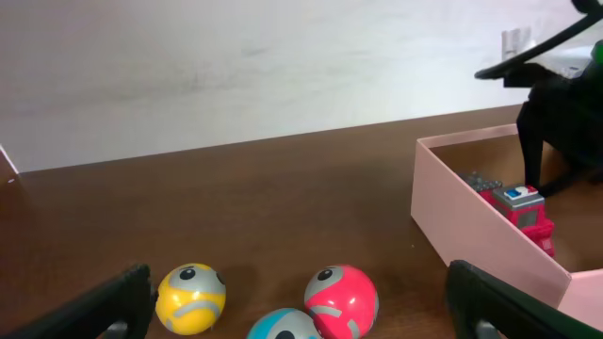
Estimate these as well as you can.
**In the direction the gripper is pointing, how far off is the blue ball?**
~67 mm

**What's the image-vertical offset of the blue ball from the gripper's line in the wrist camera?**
Down: 110 mm

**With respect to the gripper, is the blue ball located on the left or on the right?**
Left

